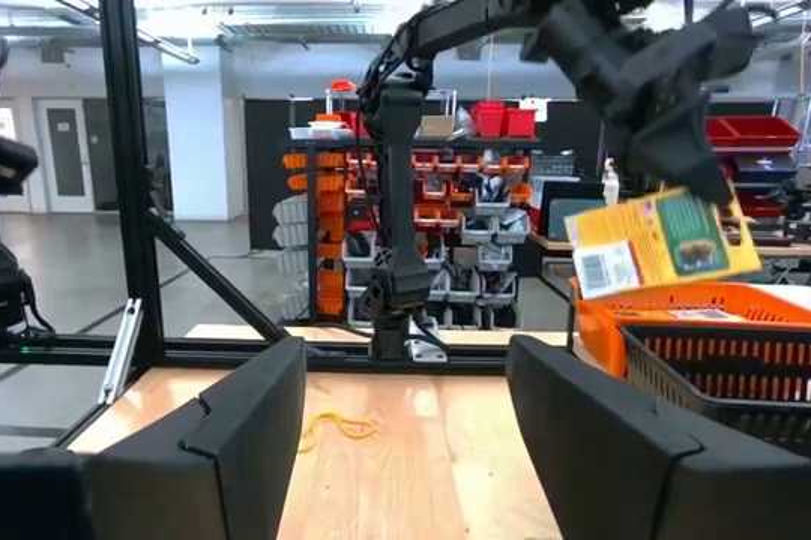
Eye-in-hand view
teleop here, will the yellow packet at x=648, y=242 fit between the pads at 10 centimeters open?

Yes.

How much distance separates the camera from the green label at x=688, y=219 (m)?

0.358 meters.

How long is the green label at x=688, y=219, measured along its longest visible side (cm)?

6.0 centimeters.

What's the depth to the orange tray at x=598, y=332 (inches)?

15.5 inches.

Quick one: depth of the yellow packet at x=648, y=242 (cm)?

36.6 centimeters.

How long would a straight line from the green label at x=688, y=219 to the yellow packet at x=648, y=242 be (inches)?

1.2 inches.

